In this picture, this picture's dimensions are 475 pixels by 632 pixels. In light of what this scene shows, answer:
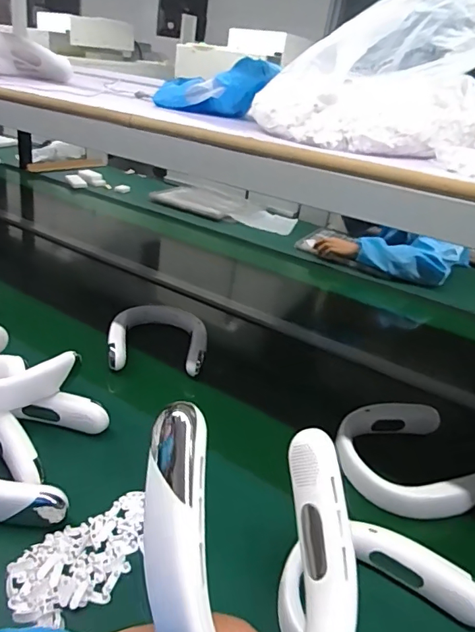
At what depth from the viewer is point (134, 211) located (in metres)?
1.78

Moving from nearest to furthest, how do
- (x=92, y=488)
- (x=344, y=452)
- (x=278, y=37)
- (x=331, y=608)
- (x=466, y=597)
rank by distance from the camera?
(x=331, y=608)
(x=466, y=597)
(x=92, y=488)
(x=344, y=452)
(x=278, y=37)

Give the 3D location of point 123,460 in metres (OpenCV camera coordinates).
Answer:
(-0.166, 0.207, 0.675)

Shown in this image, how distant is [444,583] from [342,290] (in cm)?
112.1

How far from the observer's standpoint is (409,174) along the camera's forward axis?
1.487 ft

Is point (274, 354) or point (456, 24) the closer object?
point (456, 24)

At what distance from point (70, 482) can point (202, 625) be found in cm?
35.8

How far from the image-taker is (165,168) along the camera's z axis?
223.8cm

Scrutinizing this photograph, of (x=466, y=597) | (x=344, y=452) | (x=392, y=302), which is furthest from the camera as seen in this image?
(x=392, y=302)

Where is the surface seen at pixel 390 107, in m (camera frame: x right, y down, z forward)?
(0.168, -0.232, 0.510)

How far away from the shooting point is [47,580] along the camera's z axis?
1.640 ft

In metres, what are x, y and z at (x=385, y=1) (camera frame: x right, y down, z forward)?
(0.164, -0.350, 0.502)

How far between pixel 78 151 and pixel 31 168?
0.34 metres

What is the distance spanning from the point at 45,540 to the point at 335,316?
5.840 ft

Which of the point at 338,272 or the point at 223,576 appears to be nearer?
the point at 223,576

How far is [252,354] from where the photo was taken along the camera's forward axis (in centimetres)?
205.1

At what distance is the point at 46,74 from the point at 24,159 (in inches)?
42.39

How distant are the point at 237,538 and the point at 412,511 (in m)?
0.26

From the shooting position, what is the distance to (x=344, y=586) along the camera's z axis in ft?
1.40

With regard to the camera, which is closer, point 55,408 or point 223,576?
point 223,576

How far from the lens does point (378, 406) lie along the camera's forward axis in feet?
2.78

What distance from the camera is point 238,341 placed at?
6.989 feet

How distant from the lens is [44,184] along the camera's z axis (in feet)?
6.04
